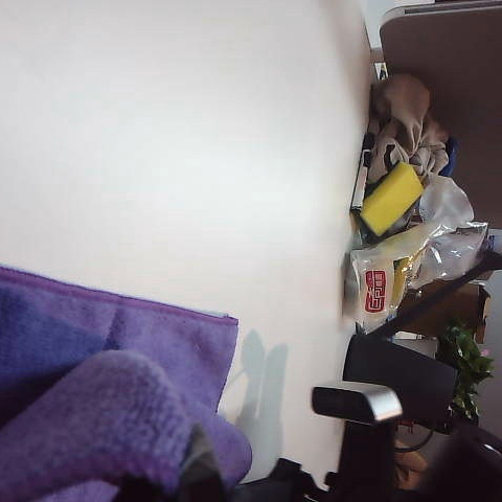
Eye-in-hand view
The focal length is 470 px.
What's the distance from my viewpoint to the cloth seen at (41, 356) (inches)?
7.5 in
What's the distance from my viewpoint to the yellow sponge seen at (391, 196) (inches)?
29.2 in
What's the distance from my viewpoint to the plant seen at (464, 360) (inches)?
55.7 in
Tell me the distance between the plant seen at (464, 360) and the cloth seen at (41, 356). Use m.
1.476 m
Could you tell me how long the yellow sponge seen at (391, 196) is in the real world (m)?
0.111 m
